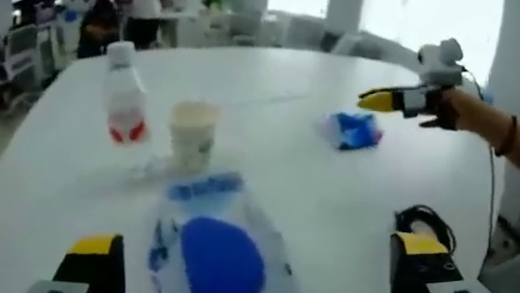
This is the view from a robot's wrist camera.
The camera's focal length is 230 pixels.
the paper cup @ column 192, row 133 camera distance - 10.5 in.
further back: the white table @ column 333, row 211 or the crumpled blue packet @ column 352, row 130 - The crumpled blue packet.
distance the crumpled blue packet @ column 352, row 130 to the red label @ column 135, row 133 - 15.6 in.
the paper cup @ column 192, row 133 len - 3.7 in.
